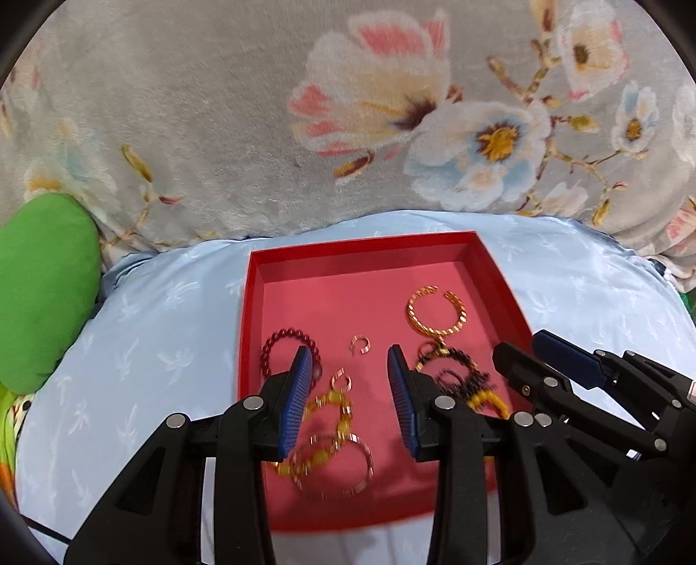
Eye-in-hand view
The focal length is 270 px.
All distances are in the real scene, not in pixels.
<question>Tell me the distance between the spot at column 375, row 210 and the spot at column 260, row 203. No need to be exact.</question>
<answer>16 centimeters</answer>
<question>Need depth of the spot at column 436, row 62 from the camera. No need to be exact.</question>
<answer>20 centimeters</answer>
<question>The spot at column 278, row 431 is less than 4 centimeters from camera, true? Reply YES or NO.</question>
<answer>NO</answer>
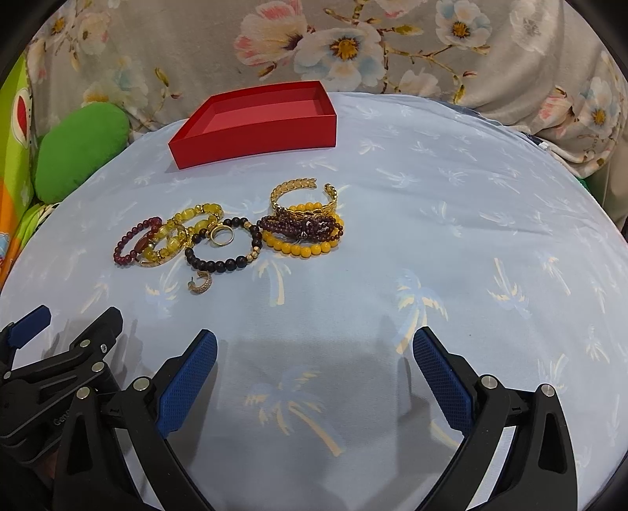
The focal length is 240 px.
<question>Tell me the distance between the spot at column 403, row 326 and the spot at column 353, row 262. No need to be exact.</question>
<answer>6 centimeters</answer>
<question>Need depth of the spot at column 145, row 113 from the camera. No need to be exact.</question>
<answer>48 centimeters</answer>
<question>The spot at column 334, row 354 is less than 5 centimeters from camera, true? Reply YES or NO.</question>
<answer>NO</answer>
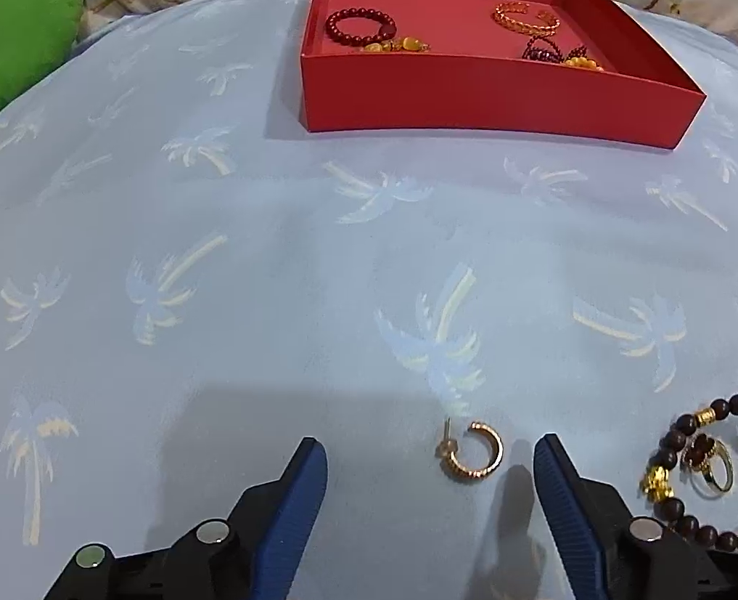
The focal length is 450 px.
<question>Tell me the distance between the spot at column 516, row 11 and the spot at column 471, row 264. No need to be exact.</question>
<answer>32 centimeters</answer>
<question>Need depth of the spot at column 313, row 223 from the camera. No need to be exact.</question>
<answer>18 centimeters</answer>
<question>The spot at column 238, row 492 is less than 20 centimeters from camera, true? Reply YES or NO.</question>
<answer>YES</answer>
